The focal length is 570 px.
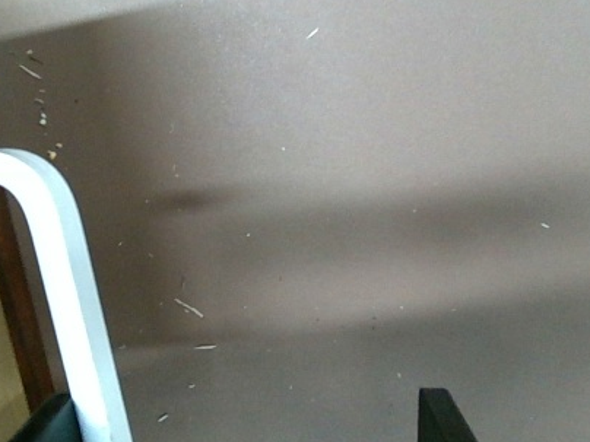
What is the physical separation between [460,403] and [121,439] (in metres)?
0.199

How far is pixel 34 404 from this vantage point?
6.96 inches

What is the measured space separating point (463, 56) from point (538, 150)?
2.25 inches

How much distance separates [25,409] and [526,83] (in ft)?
0.786

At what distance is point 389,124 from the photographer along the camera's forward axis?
0.268m

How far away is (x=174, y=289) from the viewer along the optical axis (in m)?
0.293

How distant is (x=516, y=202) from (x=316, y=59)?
11.7 centimetres

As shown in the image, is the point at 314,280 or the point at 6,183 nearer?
the point at 6,183

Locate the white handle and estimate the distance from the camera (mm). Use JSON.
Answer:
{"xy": [73, 323], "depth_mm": 141}

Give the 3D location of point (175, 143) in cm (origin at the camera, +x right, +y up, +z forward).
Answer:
(-5.9, 3.8, 27.7)

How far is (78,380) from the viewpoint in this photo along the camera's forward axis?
0.470 ft

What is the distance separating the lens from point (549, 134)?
0.866 feet

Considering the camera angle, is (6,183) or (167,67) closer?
(6,183)

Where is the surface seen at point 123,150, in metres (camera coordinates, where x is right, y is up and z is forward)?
(-0.085, 0.035, 0.279)

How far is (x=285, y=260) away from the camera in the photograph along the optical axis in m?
0.285

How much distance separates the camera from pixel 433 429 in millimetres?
136

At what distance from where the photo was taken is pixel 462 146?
0.268 m

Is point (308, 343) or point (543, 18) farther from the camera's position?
point (308, 343)
